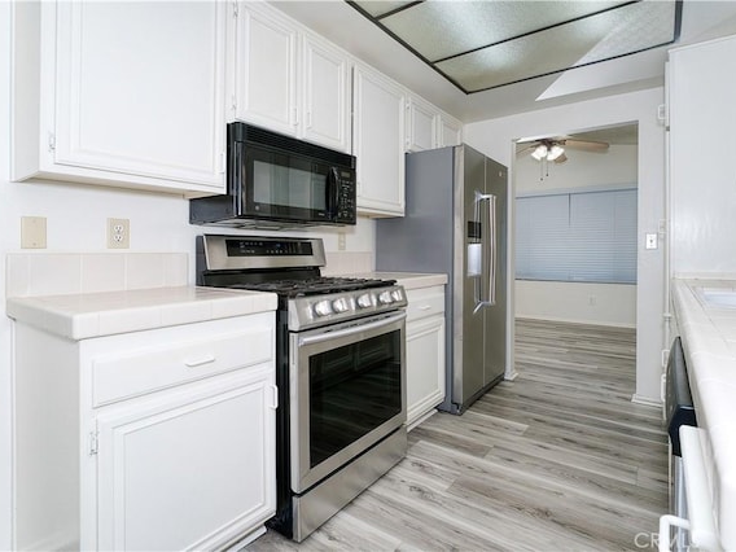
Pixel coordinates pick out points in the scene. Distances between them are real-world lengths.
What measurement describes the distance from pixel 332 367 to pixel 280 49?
145 centimetres

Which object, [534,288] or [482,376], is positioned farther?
[534,288]

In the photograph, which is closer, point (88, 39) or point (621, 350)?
point (88, 39)

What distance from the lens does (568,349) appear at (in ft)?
15.7

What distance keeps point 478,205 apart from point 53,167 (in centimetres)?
236

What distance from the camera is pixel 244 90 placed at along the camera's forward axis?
187 centimetres

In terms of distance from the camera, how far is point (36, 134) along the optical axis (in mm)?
1354

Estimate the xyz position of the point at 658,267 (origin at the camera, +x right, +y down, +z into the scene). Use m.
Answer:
(1.98, -0.06, 2.96)

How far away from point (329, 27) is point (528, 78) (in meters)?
1.39

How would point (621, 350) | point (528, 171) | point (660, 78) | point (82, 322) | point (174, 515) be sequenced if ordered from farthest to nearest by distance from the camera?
point (528, 171)
point (621, 350)
point (660, 78)
point (174, 515)
point (82, 322)

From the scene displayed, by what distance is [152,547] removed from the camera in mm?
1310

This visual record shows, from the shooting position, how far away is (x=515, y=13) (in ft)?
6.80

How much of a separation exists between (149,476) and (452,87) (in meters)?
2.81

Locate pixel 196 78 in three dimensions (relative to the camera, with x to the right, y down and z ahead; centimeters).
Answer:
(-65, -76, 171)

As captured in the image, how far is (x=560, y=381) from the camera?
3616 mm

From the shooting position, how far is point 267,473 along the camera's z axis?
1624 mm

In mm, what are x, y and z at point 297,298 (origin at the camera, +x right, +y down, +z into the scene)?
(-261, 84, 1649)

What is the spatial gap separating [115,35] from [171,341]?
3.34 ft

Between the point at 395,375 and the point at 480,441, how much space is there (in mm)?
696

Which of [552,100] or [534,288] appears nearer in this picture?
[552,100]

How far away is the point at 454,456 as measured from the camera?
2281 mm

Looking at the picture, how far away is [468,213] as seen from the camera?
2.82 meters

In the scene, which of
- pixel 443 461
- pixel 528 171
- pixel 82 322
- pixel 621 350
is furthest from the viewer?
pixel 528 171
